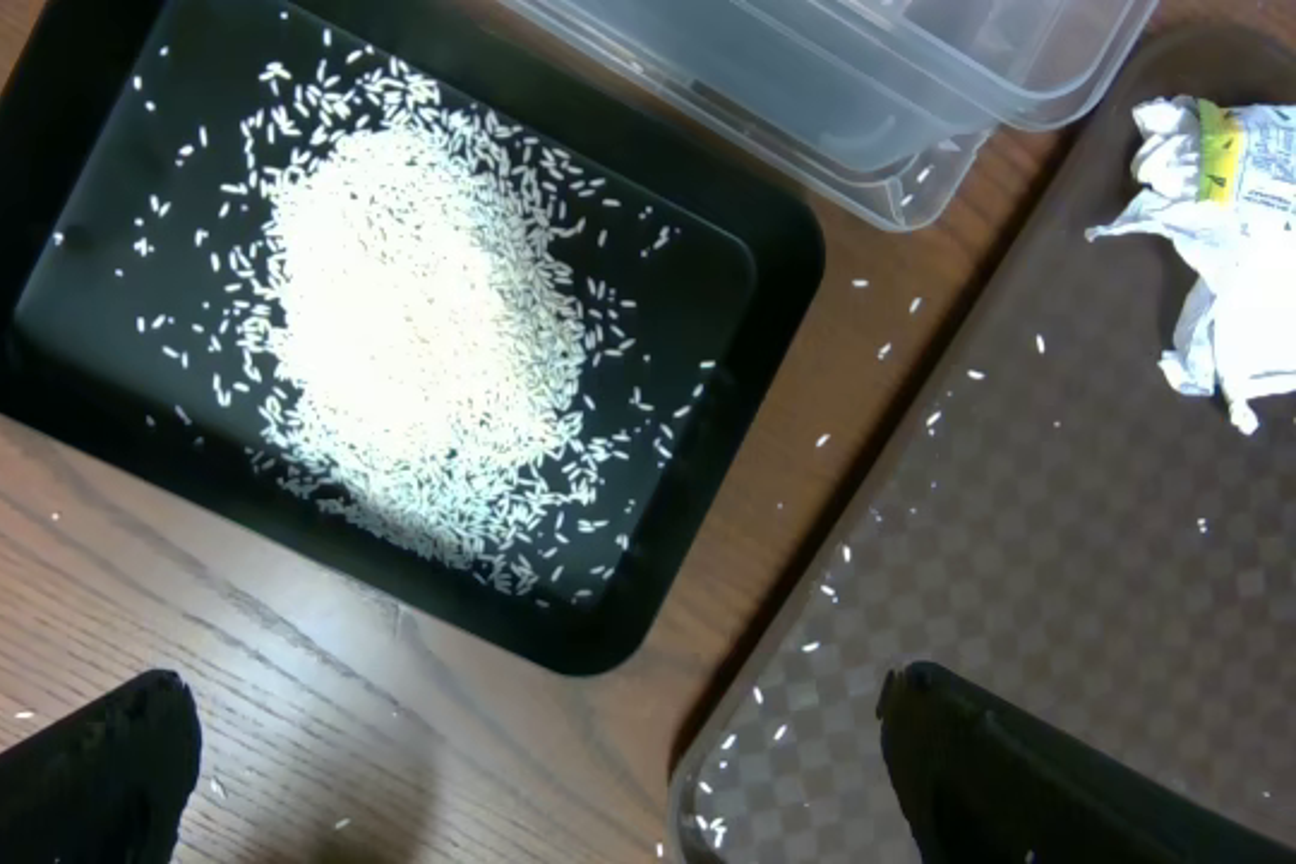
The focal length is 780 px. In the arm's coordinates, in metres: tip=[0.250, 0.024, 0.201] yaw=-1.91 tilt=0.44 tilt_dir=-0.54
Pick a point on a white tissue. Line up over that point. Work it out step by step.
White tissue: at (1225, 224)
Spot straight below the gripper: (481, 509)
Error right in the image ≈ 0.273 m
Error up in the image ≈ 0.109 m
Image right, in the arm's axes = (cos(yaw), sin(yaw)) = (cos(-1.91), sin(-1.91)) = (-0.333, -0.943)
Image up, in the arm's axes = (-sin(yaw), cos(yaw)) = (0.943, -0.333)
Move = error right · image right + error up · image up = 0.273 · (-0.333, -0.943) + 0.109 · (0.943, -0.333) = (0.012, -0.294) m
Target = tip + move = (0.250, 0.024) + (0.012, -0.294) = (0.262, -0.270) m
Distance to move = √(0.012² + (-0.294)²) = 0.294 m
Lined up to begin with (within 0.02 m)? 0.294 ≥ 0.02, so no
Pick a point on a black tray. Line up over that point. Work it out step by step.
Black tray: at (25, 339)
Spot straight below the gripper: (481, 509)
Error right in the image ≈ -0.170 m
Error up in the image ≈ 0.064 m
Image right, in the arm's axes = (cos(yaw), sin(yaw)) = (cos(-1.91), sin(-1.91)) = (-0.333, -0.943)
Image up, in the arm's axes = (-sin(yaw), cos(yaw)) = (0.943, -0.333)
Move = error right · image right + error up · image up = -0.170 · (-0.333, -0.943) + 0.064 · (0.943, -0.333) = (0.117, 0.139) m
Target = tip + move = (0.250, 0.024) + (0.117, 0.139) = (0.367, 0.163) m
Distance to move = √(0.117² + 0.139²) = 0.182 m
Lined up to begin with (within 0.02 m)? 0.182 ≥ 0.02, so no
